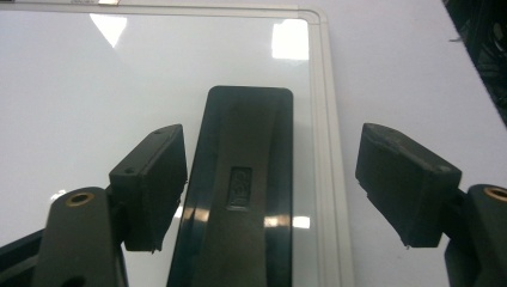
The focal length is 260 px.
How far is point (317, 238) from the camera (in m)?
0.135
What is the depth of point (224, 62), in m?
0.206
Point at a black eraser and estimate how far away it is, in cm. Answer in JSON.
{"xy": [242, 179], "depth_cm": 12.2}
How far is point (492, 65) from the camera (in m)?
1.026
